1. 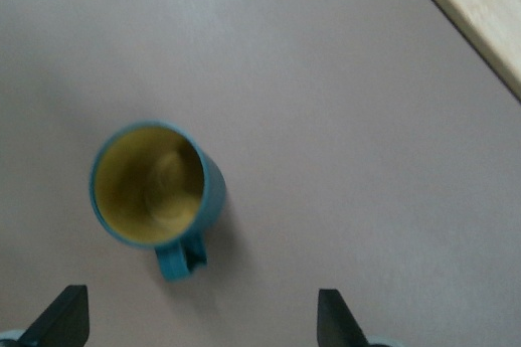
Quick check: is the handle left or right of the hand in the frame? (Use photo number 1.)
left
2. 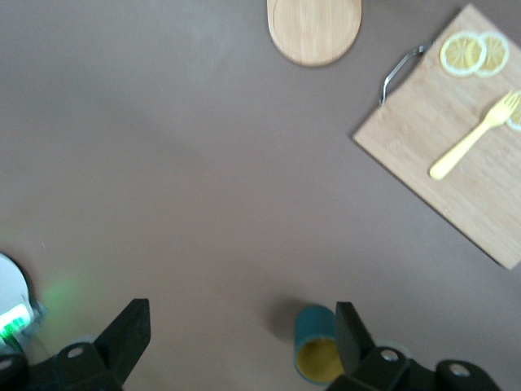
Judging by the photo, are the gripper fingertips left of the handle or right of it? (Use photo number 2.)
left
